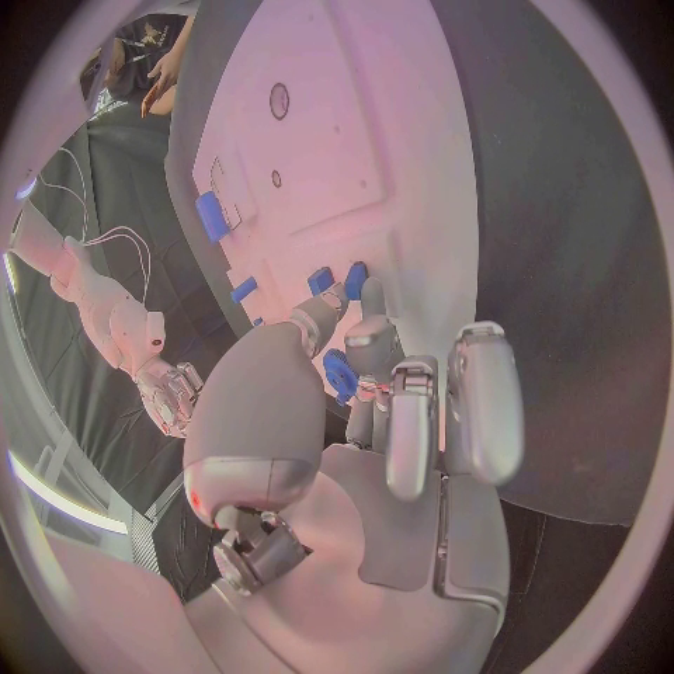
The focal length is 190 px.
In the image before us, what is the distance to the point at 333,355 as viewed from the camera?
0.720 ft

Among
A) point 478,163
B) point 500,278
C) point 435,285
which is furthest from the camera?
point 435,285

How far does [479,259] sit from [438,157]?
50mm

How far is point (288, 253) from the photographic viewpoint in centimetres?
18.9

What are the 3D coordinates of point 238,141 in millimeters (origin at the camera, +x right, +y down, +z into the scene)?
(-106, -164, 140)

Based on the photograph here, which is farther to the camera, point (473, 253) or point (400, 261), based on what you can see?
point (400, 261)

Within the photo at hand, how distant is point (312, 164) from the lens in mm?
113

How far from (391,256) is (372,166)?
0.047 metres

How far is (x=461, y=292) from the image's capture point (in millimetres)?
104

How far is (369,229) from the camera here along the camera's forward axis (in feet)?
0.391

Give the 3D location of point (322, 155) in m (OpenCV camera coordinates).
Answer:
(-0.012, -0.098, 0.105)

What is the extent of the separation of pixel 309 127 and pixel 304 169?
1.02 inches

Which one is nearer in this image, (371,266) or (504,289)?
(504,289)

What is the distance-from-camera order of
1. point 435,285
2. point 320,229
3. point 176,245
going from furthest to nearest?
point 176,245 > point 320,229 > point 435,285

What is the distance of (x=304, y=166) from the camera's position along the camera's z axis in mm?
117

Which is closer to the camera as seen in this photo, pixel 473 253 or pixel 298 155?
pixel 473 253

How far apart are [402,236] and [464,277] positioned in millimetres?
43

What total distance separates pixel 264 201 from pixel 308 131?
0.287 feet

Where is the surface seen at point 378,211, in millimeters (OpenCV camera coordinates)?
(24, -65, 110)

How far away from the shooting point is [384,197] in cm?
10.1

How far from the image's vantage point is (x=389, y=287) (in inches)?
5.12

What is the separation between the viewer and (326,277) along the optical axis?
6.06 inches

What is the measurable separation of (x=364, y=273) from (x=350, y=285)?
0.045 feet
